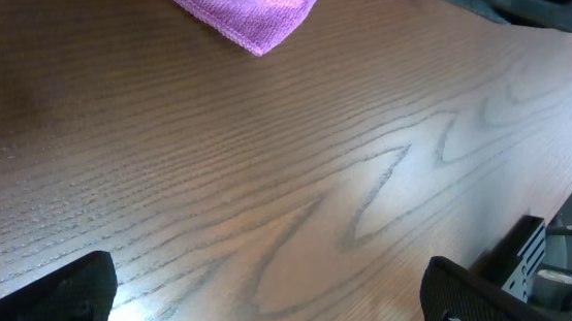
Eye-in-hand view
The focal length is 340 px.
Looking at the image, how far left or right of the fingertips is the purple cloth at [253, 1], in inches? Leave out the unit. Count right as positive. -0.2
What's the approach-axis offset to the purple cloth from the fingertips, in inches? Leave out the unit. 4.6
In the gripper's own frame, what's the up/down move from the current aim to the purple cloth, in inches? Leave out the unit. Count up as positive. 2.6
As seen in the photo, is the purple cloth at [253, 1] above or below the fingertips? above
